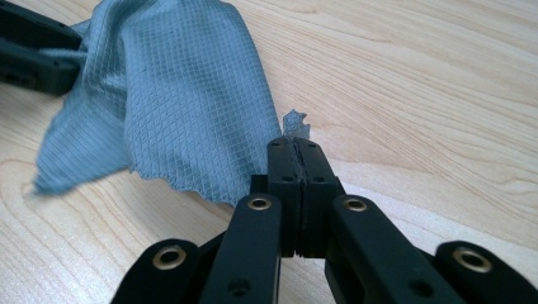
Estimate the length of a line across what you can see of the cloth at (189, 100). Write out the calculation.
Actual size ≈ 12.2 cm
Endpoints: (70, 93), (273, 105)
Size in the image = √((273 - 70)² + (105 - 93)²) = 203 px
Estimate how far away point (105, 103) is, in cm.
15.8
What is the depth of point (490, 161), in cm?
15.4
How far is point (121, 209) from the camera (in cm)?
13.2
